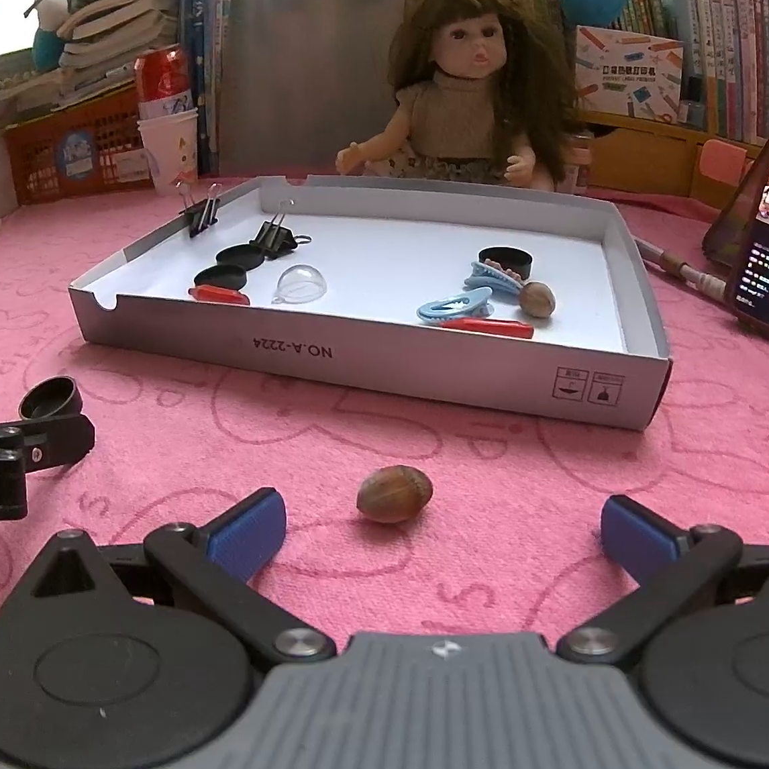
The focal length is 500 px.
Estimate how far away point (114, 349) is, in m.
0.227
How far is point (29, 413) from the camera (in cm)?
17.2
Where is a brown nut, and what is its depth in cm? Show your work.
Pixel: (394, 494)
Edges: (357, 494), (432, 494)
Span in the image = 432 - 357 = 75 px
Physical span ≈ 2.4 cm
Distance from the camera = focal length × physical span / span in the image = 500 × 2.4 / 75 = 16.0 cm
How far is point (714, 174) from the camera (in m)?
0.341
